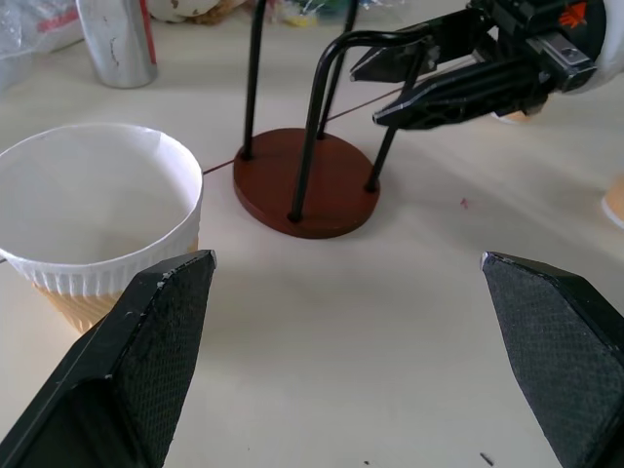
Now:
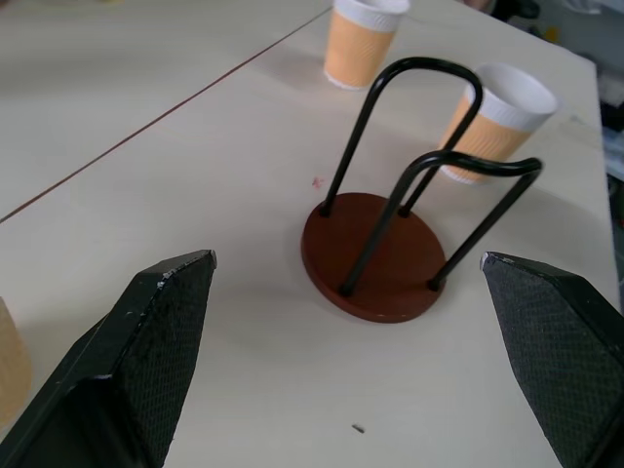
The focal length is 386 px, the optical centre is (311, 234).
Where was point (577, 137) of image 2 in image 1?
out of view
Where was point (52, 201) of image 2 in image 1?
[226, 174]
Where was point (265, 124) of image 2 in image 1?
[420, 143]
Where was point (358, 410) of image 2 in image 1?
[483, 443]
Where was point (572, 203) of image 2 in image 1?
out of view
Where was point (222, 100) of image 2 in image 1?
hidden
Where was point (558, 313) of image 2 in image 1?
on the gripper
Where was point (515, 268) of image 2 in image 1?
on the gripper
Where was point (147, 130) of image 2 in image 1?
hidden
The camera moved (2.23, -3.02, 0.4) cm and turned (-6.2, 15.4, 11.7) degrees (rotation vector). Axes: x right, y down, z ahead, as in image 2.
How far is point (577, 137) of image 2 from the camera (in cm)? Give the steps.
In image 1: out of view, so can't triangulate
Depth ≈ 46.9 cm
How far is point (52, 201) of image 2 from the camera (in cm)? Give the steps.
In image 1: (226, 174)
Lens distortion: small
Without the rotation = (226, 174) rotated by (6.2, -15.4, -11.7) degrees = (88, 154)
Disparity in y = 154 − 201 = -47 px
Pixels from centre = 154 − 234 = -80 px
Depth = (focal length × move down − pixels from centre × move ahead) / disparity = (386 × (-3.02) − (-80) × 0.4) / (-47) = (-1165.72 − (-32)) / (-47) = -1133.72 / (-47) = 24.1 cm
